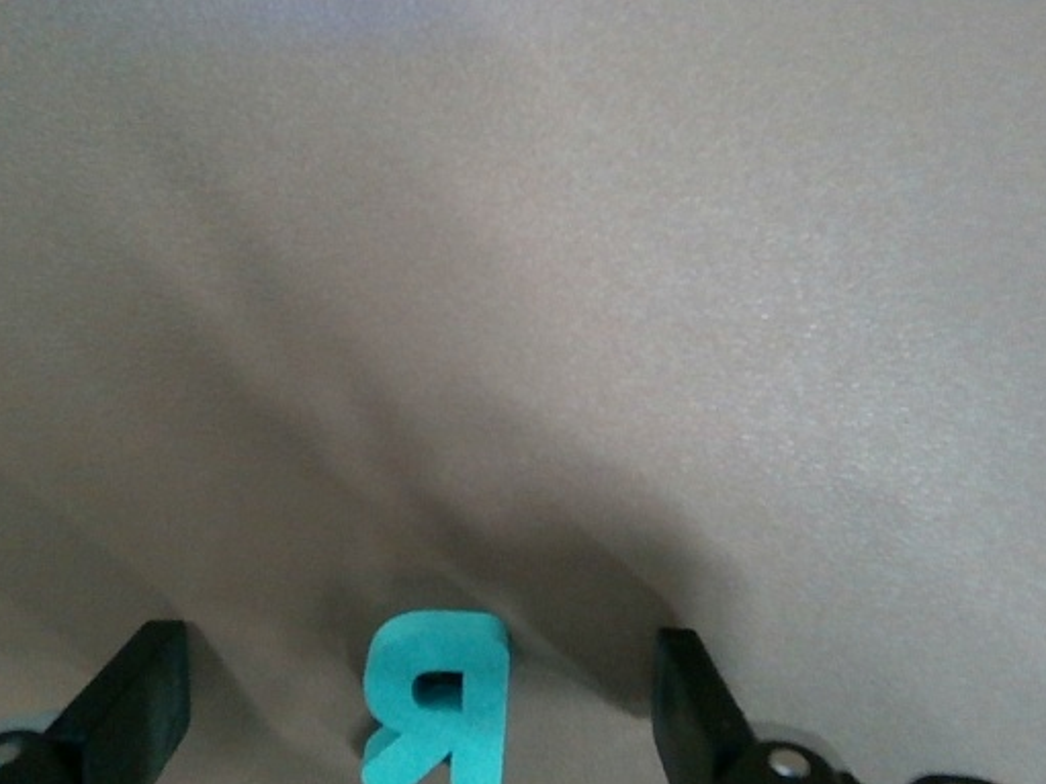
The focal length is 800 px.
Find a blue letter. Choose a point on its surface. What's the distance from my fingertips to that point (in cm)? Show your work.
Where the fingertips would meet: pixel (423, 666), depth ~ 16.4 cm
Blue letter: pixel (437, 664), depth ~ 13.6 cm
Ahead = object depth - fingertip depth = 13.6 - 16.4 = -2.8 cm
Right of the fingertips ~ 0.4 cm
Down from the fingertips ~ -1.1 cm
Straight-line distance = sqrt(ahead**2 + right**2 + down**2) = sqrt((-2.8)**2 + 0.4**2 + (-1.1)**2) = 3.0 cm
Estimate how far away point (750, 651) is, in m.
0.143
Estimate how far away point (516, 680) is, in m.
0.144
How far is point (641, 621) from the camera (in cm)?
14.2
